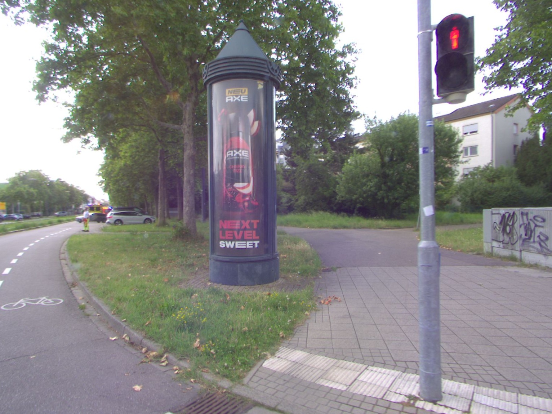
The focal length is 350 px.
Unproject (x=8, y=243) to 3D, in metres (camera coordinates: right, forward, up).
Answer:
(-12.32, 15.53, -1.61)

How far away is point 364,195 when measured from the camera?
28602 mm

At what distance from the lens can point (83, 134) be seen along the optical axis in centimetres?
1637

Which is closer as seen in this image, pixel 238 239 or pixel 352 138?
pixel 238 239

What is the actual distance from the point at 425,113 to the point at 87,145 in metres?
20.9

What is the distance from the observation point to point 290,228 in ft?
81.3

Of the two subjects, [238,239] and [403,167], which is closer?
[238,239]

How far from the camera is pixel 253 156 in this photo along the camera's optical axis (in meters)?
7.06

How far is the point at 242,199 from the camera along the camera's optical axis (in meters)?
7.03

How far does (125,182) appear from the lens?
35.8 m

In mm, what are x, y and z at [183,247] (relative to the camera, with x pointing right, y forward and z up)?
(-3252, 12169, -1361)

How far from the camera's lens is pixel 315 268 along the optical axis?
9.35 metres

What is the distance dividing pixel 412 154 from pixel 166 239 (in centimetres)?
2131

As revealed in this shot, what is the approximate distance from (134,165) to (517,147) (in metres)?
48.5

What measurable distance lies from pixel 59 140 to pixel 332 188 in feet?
78.3

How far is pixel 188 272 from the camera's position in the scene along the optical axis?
829 centimetres

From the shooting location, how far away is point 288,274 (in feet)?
28.7

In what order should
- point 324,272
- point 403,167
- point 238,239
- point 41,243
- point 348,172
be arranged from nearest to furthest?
1. point 238,239
2. point 324,272
3. point 41,243
4. point 403,167
5. point 348,172

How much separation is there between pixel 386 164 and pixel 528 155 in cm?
2990

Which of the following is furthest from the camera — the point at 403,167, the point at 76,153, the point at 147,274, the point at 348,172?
the point at 348,172

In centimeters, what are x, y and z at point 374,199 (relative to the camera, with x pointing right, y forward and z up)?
(838, 3090, 64)

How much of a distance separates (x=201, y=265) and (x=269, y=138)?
13.2ft

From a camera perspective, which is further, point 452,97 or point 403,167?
point 403,167
